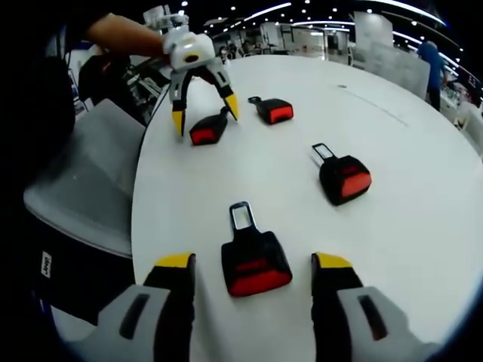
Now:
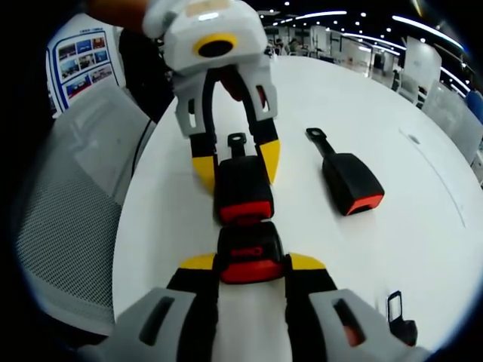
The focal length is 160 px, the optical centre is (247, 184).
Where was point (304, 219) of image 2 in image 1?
[248, 131]
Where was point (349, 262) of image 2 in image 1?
[280, 140]
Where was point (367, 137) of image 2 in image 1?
[294, 92]
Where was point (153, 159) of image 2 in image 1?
[153, 141]
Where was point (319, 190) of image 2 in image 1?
[256, 120]
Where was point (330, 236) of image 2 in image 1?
[264, 134]
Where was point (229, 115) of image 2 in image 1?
[198, 106]
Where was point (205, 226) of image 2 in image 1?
[194, 150]
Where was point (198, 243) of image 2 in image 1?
[191, 157]
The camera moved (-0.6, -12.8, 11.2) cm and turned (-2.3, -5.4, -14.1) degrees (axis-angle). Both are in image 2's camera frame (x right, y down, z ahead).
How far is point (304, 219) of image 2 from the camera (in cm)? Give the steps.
In image 1: (248, 131)
Lens distortion: small
Corrected for the turn = (248, 131) rotated by (2.3, 5.4, 14.1) degrees = (277, 127)
Disparity in y = 127 − 219 = -92 px
Pixels from centre = 127 − 184 = -57 px
Depth = (focal length × move down − pixels from centre × move ahead) ÷ disparity = (160 × (-12.8) − (-57) × 11.2) ÷ (-92) = (-2048 − (-638.4)) ÷ (-92) = -1409.6 ÷ (-92) = 15.3 cm
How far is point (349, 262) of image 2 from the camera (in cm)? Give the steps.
In image 1: (280, 140)
Lens distortion: too large to triangulate
Depth ≈ 11.0 cm
